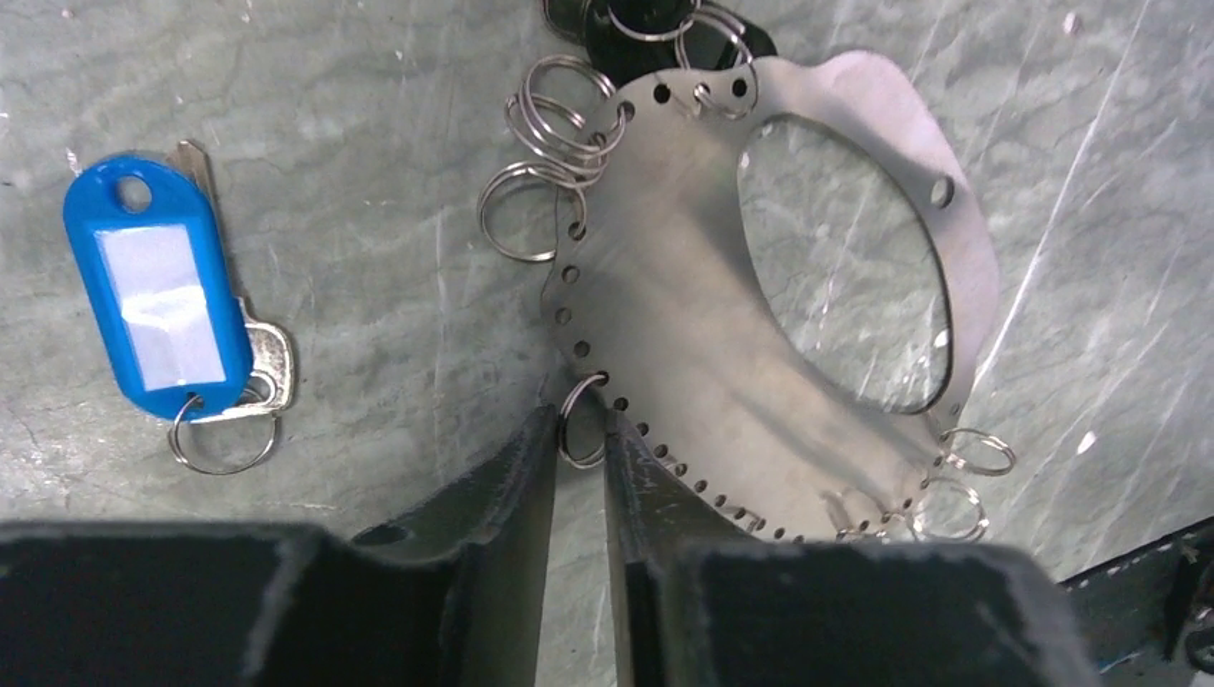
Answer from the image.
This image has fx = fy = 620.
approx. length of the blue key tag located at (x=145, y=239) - 5 centimeters
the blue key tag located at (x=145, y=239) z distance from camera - 11 centimeters
